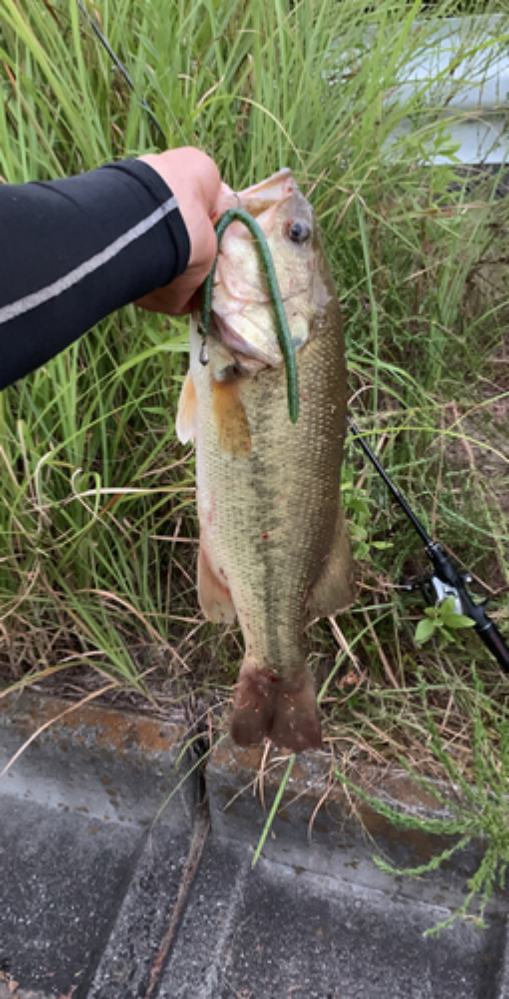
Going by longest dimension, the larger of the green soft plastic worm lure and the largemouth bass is the largemouth bass.
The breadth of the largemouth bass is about 9.2 centimetres.
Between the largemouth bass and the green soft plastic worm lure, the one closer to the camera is the green soft plastic worm lure.
